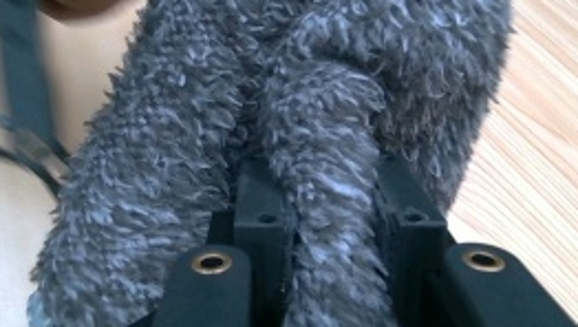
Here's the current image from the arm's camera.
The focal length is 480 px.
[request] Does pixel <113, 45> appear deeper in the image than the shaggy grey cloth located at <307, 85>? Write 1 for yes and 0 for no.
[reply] 1
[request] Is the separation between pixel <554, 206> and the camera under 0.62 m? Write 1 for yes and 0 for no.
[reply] 1
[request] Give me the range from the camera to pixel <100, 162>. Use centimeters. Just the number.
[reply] 9.2
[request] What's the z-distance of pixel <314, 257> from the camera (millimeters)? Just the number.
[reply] 77
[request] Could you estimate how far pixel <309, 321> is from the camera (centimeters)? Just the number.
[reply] 7.3
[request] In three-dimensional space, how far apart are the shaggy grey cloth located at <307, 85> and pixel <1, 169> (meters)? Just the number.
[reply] 0.192
